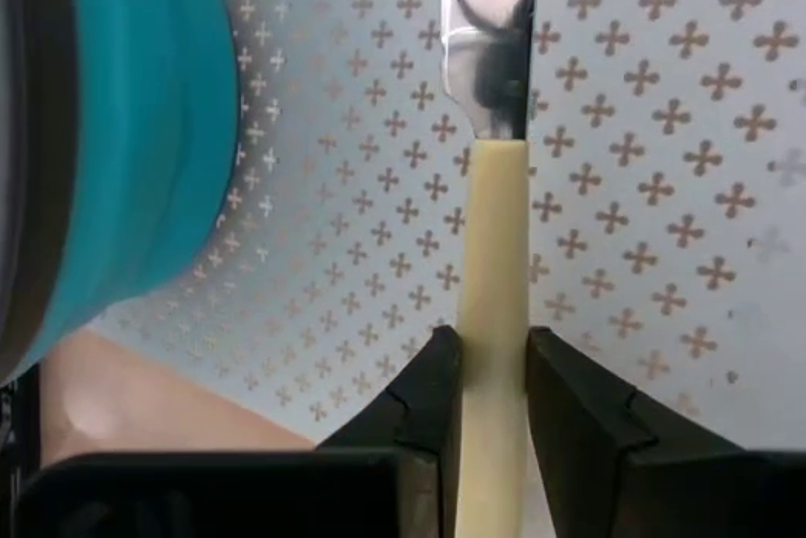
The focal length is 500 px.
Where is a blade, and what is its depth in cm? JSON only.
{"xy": [488, 6], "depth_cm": 8.3}
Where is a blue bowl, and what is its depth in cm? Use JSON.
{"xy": [115, 91], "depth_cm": 10.5}
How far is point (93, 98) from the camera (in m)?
0.100
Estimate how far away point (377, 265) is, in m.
0.149
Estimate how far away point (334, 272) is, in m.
0.157
